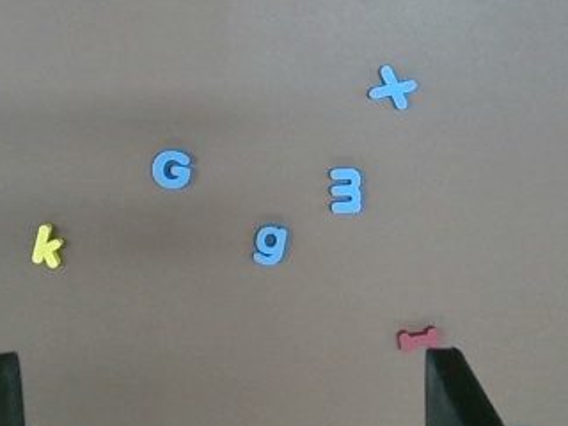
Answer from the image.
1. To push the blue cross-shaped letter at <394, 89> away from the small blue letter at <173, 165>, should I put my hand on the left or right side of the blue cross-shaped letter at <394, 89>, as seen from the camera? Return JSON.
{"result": "left"}
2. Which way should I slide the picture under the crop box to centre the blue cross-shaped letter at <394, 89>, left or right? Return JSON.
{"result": "left"}
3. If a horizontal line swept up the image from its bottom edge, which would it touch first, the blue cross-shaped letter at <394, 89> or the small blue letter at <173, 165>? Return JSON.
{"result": "the small blue letter"}
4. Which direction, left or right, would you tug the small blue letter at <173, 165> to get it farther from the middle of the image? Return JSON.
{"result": "left"}
